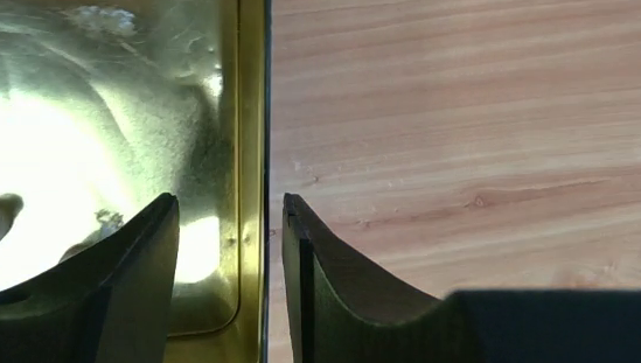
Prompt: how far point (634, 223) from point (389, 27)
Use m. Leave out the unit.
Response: 0.163

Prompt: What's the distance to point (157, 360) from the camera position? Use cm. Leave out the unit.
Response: 11.2

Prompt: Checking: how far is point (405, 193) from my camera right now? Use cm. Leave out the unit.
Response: 22.6

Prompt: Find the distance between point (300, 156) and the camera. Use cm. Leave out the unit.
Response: 20.6

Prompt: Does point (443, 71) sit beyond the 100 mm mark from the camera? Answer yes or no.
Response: Yes.

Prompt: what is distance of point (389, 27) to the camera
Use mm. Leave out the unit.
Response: 205

